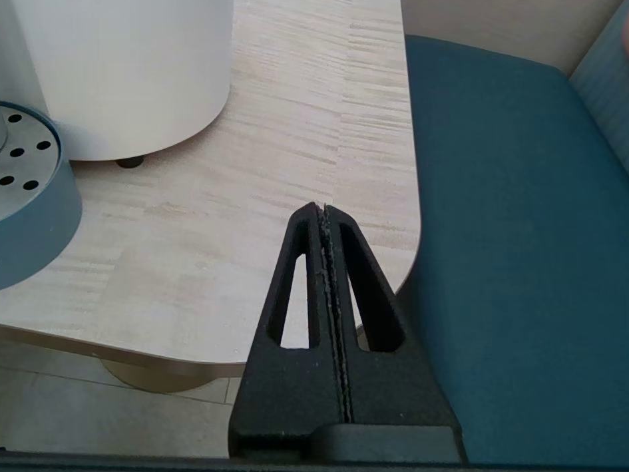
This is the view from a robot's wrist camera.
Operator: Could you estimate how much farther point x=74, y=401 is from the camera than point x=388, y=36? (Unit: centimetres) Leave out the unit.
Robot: 36.3
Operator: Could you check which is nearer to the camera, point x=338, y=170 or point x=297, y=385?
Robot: point x=297, y=385
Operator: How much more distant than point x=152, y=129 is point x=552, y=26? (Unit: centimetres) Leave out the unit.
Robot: 93.2
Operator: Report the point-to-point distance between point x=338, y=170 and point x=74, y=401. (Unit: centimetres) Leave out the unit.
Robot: 86.9
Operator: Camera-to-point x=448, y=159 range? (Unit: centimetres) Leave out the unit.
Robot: 88.1
